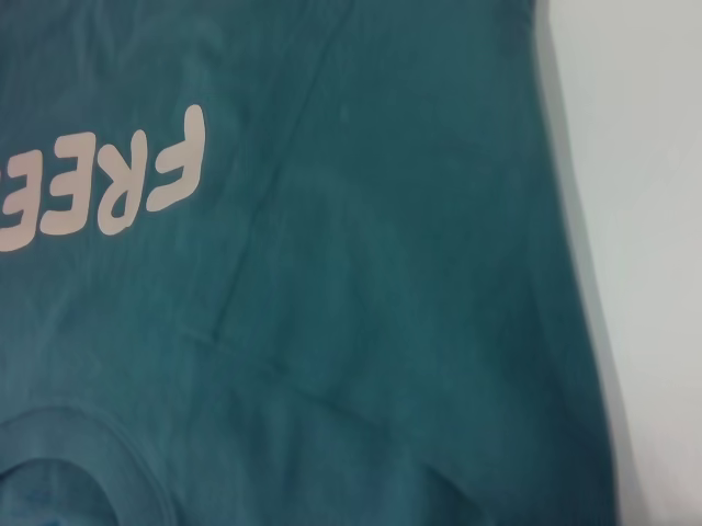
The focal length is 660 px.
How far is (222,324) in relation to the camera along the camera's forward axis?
261mm

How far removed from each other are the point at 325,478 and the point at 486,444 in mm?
59

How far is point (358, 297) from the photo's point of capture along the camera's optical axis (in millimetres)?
230

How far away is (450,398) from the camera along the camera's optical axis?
206mm

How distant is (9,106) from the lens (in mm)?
364

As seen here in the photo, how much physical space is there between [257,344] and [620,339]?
0.128m

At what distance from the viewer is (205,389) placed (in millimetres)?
259

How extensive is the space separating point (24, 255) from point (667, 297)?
292 mm

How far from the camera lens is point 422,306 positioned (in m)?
0.217

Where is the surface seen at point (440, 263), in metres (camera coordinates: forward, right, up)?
(0.216, 0.027, 0.001)

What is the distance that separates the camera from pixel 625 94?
19.8 cm

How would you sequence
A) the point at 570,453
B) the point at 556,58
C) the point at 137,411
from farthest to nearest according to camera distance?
the point at 137,411
the point at 556,58
the point at 570,453

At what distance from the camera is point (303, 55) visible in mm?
263

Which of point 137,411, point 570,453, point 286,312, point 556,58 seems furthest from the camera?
point 137,411

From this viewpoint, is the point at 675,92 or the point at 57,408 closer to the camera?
the point at 675,92

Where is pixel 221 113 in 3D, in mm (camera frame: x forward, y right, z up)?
(281, -58, 64)

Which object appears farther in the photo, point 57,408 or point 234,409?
point 57,408

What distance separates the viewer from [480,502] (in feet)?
0.645

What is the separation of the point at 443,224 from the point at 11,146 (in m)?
0.258

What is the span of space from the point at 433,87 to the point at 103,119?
6.86 inches

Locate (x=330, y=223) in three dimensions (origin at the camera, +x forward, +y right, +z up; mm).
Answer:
(242, -10, 15)

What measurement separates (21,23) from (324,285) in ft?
0.859
